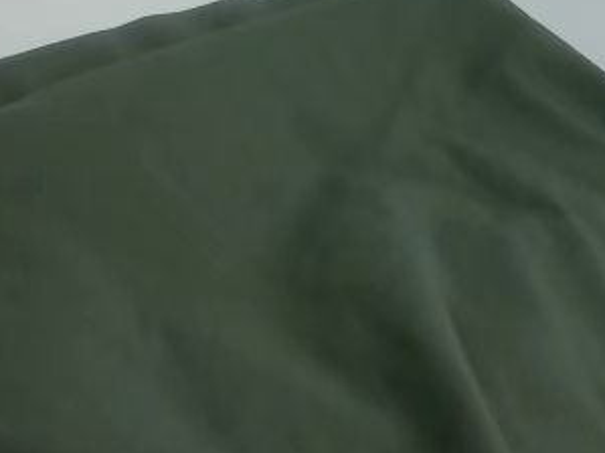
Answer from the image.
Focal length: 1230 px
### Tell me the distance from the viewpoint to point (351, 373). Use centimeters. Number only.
33.4

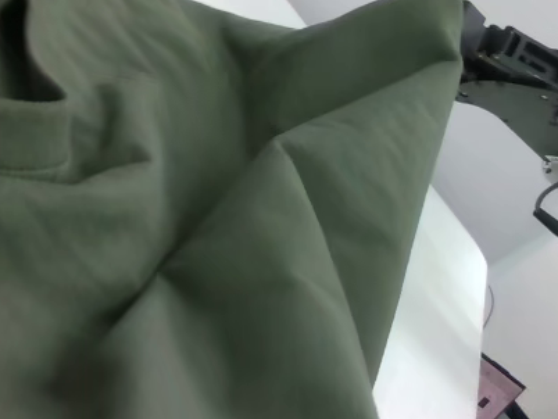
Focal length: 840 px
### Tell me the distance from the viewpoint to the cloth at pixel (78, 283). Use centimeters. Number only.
27.9

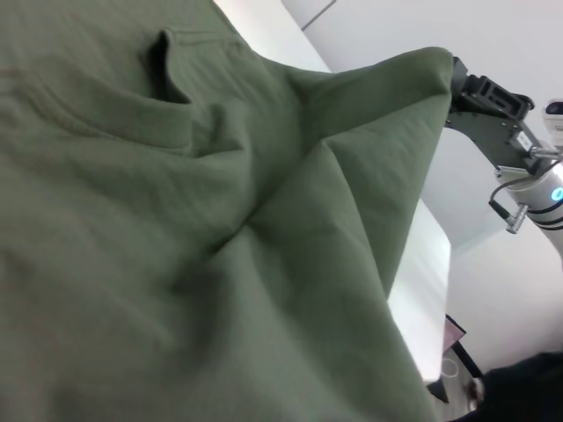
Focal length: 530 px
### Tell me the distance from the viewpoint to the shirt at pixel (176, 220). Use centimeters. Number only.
26.0

